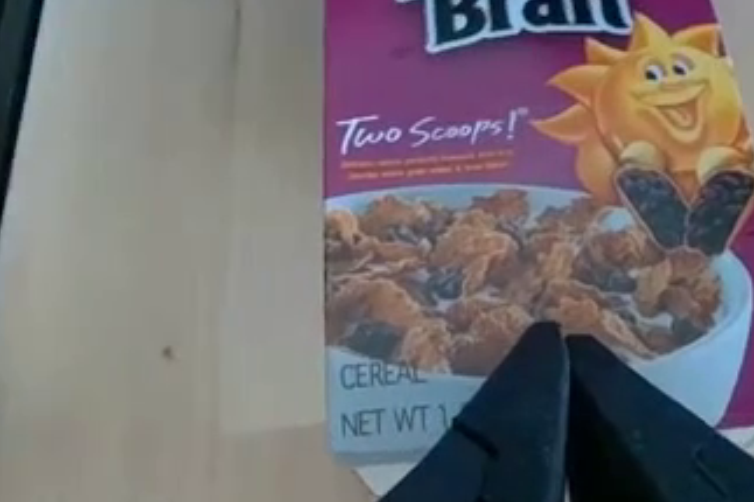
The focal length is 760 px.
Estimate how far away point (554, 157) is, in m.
0.122
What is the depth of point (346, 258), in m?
0.117
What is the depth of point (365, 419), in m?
0.107
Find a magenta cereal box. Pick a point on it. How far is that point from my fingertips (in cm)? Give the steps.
Where the fingertips would meet: at (565, 375), depth ≈ 10.9 cm
Magenta cereal box: at (545, 187), depth ≈ 12.0 cm
Forward = object depth − fingertip depth = 12.0 − 10.9 = 1.1 cm
Right of the fingertips ≈ -0.2 cm
Down from the fingertips ≈ -2.8 cm
Distance = √(forward² + right² + down²) = √(1.1² + (-0.2)² + (-2.8)²) = 3.0 cm
